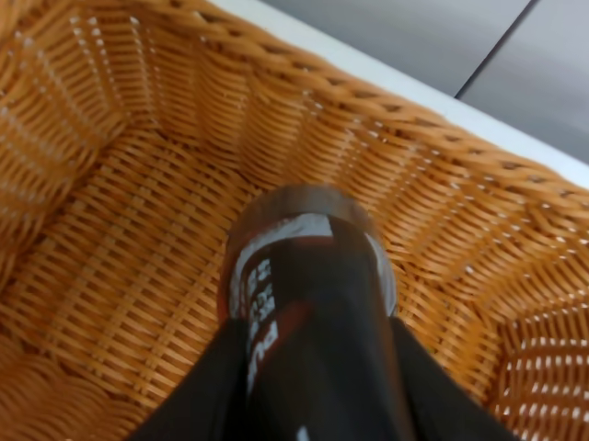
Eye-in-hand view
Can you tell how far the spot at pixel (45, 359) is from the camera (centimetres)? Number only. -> 24.2
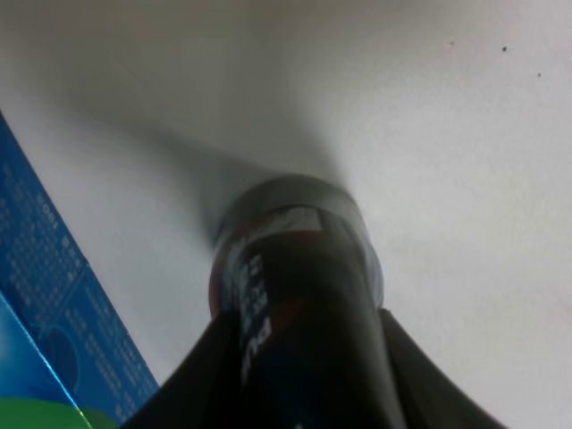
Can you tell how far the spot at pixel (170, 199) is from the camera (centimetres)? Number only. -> 16.2
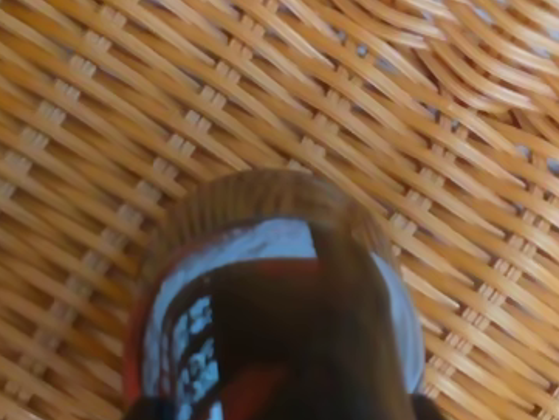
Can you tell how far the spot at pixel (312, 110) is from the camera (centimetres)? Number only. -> 18.5
